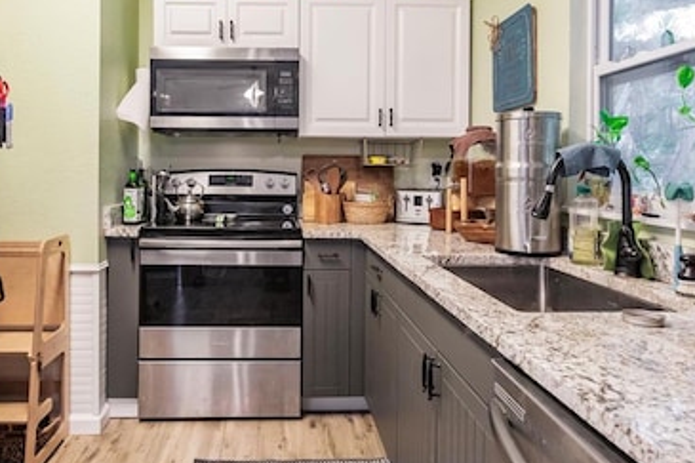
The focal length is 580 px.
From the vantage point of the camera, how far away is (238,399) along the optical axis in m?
2.80

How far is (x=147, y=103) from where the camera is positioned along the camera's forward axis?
281cm

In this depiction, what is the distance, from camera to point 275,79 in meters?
2.90

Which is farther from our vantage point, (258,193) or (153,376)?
(258,193)

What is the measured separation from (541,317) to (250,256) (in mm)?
1723

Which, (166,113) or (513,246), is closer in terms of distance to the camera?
(513,246)

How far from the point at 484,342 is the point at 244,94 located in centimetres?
204

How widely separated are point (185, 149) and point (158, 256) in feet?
2.75

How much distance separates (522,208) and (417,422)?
0.80 meters

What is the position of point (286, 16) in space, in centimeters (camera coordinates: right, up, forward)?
(-33, 115, 299)

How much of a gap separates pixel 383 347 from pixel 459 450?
0.94 m

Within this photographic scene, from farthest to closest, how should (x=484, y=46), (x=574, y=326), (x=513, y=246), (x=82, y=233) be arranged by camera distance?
(x=484, y=46), (x=82, y=233), (x=513, y=246), (x=574, y=326)

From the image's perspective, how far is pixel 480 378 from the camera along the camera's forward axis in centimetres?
127

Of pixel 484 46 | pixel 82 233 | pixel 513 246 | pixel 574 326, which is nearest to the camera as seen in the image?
pixel 574 326

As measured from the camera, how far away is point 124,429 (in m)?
2.67

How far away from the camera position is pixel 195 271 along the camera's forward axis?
2.71 m

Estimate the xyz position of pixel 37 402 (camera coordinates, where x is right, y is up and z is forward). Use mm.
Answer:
(-1207, -661, 2206)

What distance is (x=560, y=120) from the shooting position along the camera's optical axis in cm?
223

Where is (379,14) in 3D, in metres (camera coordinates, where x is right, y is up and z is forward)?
(0.17, 1.18, 3.08)

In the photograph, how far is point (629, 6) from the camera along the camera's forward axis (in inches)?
81.2

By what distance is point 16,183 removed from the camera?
2.49m

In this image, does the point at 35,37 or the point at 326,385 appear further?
the point at 326,385

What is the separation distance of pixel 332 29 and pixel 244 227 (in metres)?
1.17
